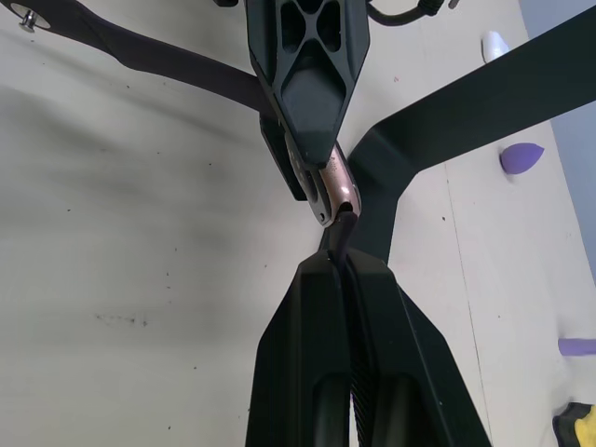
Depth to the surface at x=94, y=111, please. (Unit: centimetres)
14.7

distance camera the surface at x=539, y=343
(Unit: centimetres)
37.2

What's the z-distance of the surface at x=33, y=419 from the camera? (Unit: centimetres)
11.4

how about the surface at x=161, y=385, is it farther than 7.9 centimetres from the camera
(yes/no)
yes

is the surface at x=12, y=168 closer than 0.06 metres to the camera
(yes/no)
no

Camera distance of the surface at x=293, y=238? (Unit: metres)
0.198

